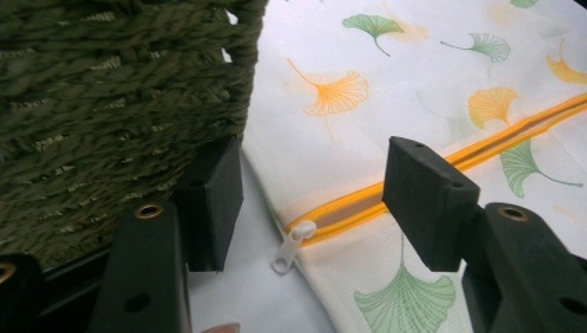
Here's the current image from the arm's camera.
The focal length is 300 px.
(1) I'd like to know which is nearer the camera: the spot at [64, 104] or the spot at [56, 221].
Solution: The spot at [64, 104] is closest.
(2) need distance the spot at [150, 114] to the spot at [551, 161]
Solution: That's roughly 0.264 m.
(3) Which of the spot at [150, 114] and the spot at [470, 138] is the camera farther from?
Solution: The spot at [470, 138], I'd say.
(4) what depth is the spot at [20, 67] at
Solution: 0.054 m.
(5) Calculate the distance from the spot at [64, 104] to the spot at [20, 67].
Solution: ~0.011 m
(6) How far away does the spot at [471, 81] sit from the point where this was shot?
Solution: I'd estimate 0.247 m.
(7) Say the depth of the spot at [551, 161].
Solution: Close to 0.217 m.
